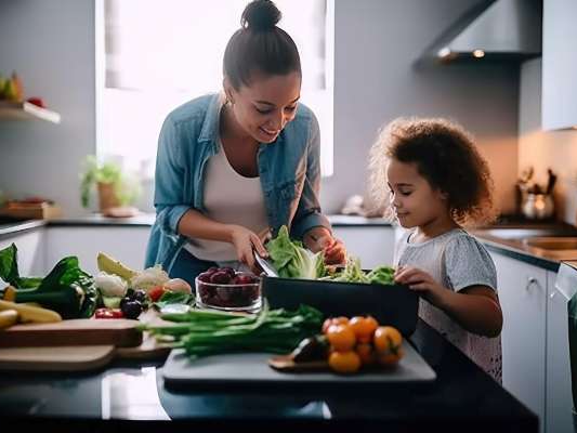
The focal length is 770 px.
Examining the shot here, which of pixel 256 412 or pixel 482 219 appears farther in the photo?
pixel 482 219

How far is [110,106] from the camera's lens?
14.2ft

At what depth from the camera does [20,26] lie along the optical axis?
13.7ft

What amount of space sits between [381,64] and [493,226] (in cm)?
124

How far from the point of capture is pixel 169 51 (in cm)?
428

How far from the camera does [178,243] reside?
83.1 inches

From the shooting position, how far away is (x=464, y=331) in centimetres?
159

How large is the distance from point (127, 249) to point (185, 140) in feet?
6.14

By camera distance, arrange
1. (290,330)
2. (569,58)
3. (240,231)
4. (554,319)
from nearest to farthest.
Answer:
(290,330)
(240,231)
(554,319)
(569,58)

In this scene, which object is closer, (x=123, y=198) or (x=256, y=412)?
(x=256, y=412)

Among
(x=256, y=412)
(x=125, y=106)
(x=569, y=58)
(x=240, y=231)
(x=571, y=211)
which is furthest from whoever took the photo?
(x=125, y=106)

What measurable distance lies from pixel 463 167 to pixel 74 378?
1049 millimetres

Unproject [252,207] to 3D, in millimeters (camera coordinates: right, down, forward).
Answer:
(-100, -26, 2143)

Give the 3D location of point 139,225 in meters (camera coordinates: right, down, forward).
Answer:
(-0.73, 0.04, 3.75)

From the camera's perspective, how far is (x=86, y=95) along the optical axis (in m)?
4.22

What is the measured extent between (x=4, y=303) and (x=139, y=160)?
3139mm

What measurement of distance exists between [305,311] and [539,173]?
306 centimetres

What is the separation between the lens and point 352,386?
1.00 m

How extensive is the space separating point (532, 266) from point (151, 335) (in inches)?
66.0

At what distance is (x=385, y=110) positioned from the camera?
4.31m

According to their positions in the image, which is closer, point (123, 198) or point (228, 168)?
point (228, 168)

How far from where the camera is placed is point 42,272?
12.3 ft

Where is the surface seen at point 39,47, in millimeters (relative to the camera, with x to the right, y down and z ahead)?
(-1361, -926, 4198)
